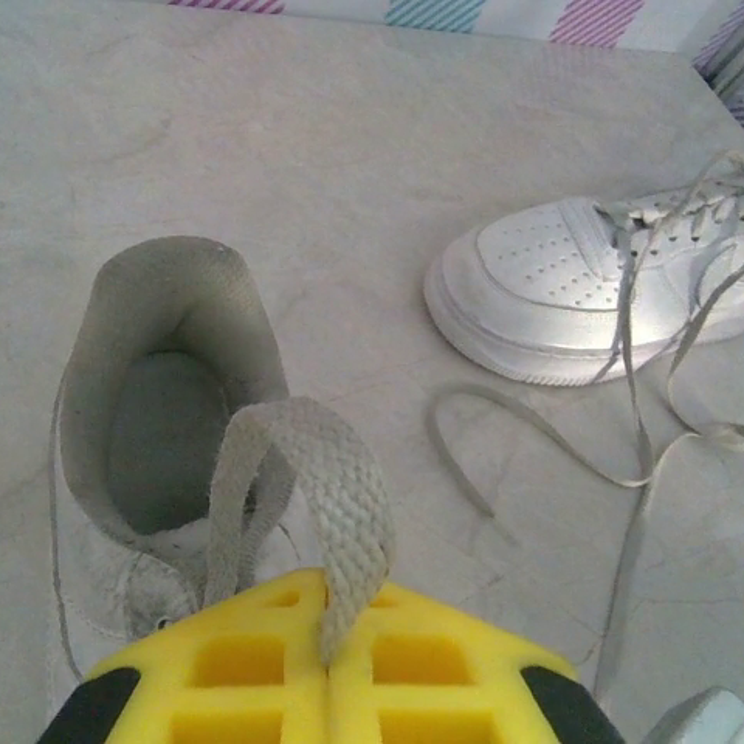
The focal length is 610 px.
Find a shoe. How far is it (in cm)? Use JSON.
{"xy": [530, 295], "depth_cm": 31.7}
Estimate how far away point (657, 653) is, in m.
0.291
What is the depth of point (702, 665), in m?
0.295
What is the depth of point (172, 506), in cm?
22.4
